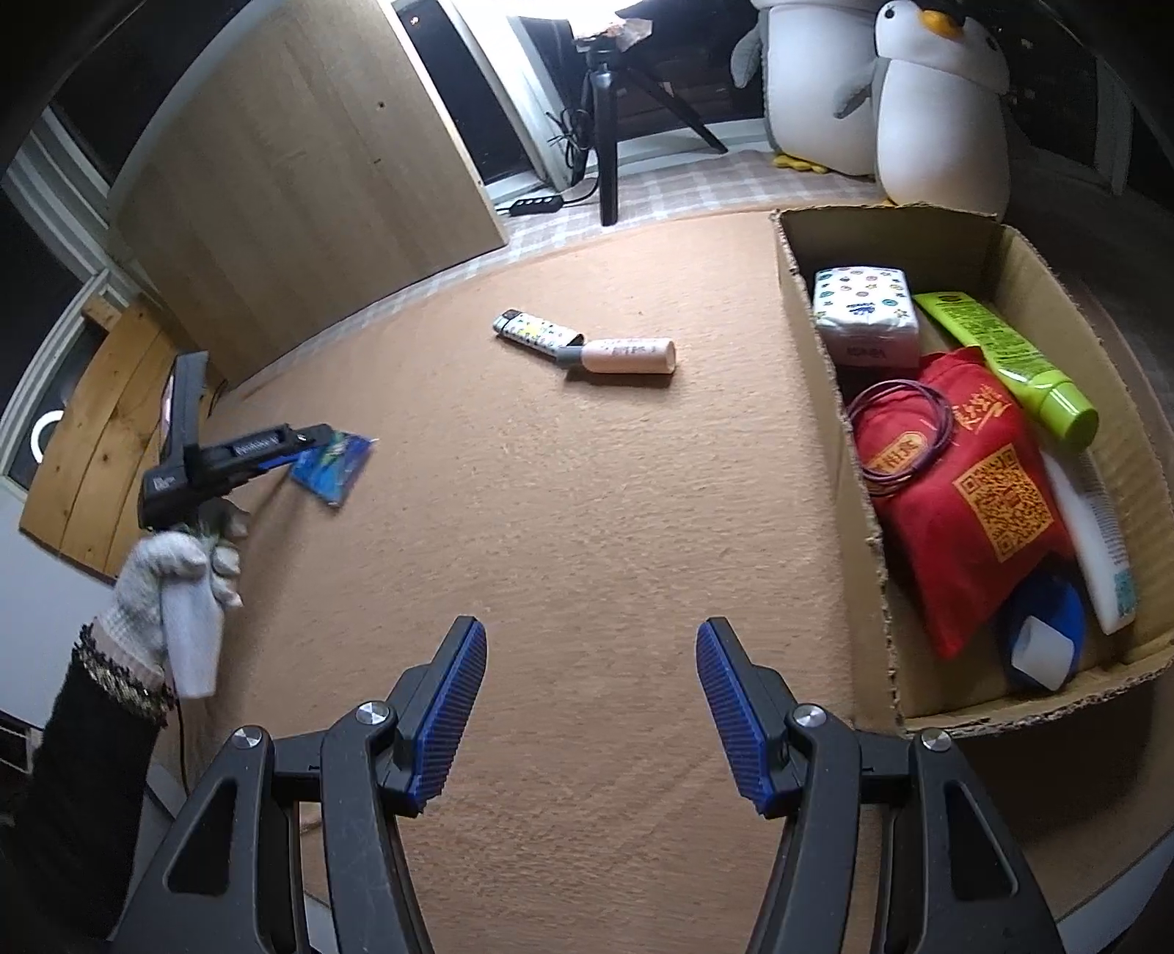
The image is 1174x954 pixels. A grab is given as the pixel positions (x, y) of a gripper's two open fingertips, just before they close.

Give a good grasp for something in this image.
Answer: [[542, 379], [588, 326]]

